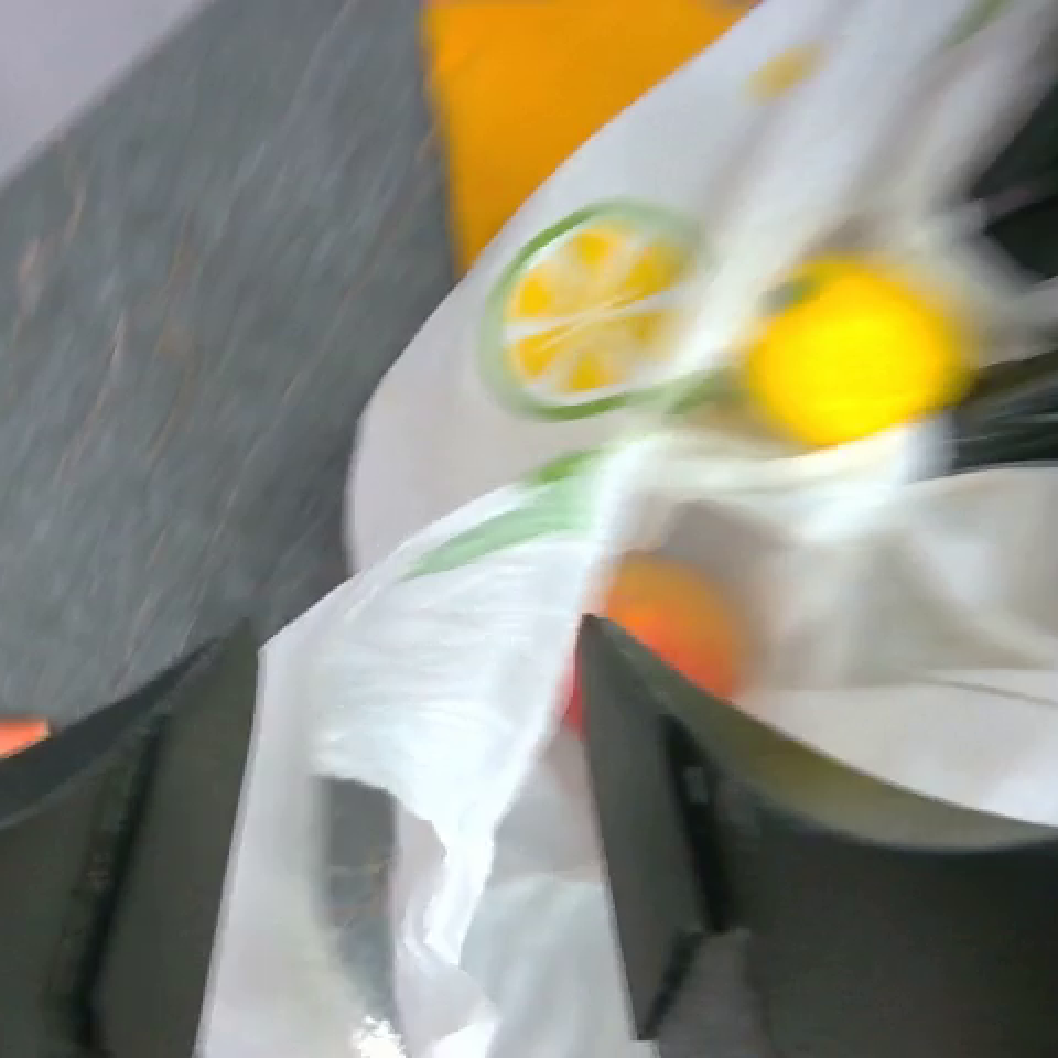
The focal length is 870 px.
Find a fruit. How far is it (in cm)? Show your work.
Pixel: (858, 353)
Endpoints: (767, 307), (933, 411)
Size in pixels = √((933 − 767)² + (411 − 307)²) = 196 px
Real size ≈ 5.2 cm
Distance from the camera = focal length × real size ÷ size in pixels = 870 × 5.2 ÷ 196 = 23.1 cm
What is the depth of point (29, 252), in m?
0.496
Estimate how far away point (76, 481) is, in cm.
46.2
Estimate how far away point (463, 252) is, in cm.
50.7
